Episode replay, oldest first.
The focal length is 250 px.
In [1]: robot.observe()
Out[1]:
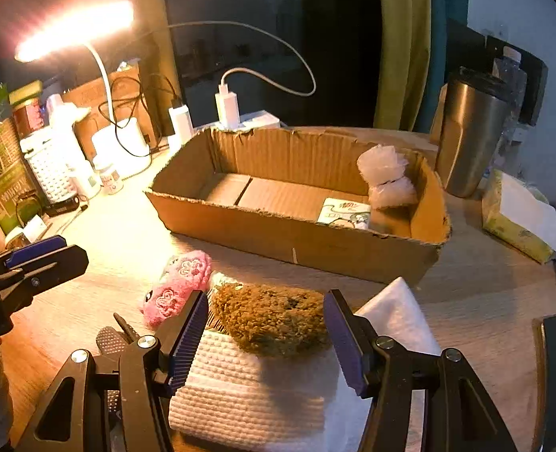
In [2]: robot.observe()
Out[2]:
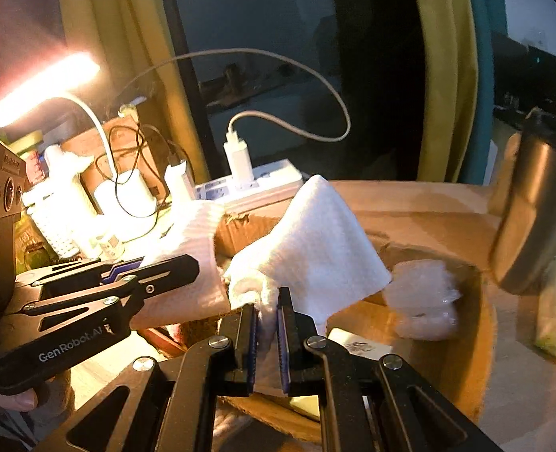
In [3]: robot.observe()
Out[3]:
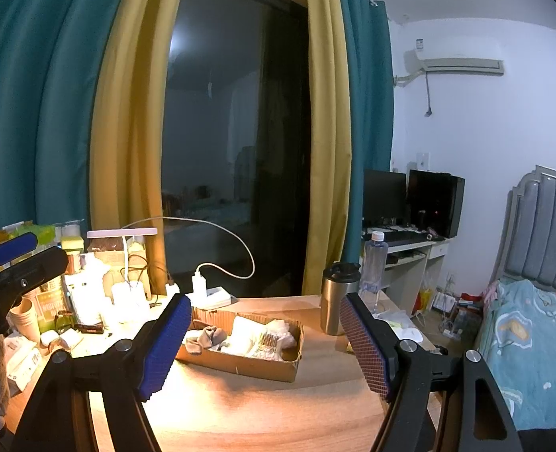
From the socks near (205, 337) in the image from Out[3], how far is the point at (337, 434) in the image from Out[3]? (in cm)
30.0 centimeters
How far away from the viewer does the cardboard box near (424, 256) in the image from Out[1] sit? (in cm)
15.0 centimeters
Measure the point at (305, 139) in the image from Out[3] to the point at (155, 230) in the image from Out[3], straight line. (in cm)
98.4 centimeters
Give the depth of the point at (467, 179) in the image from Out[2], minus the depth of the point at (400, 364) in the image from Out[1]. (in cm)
62.0 centimeters
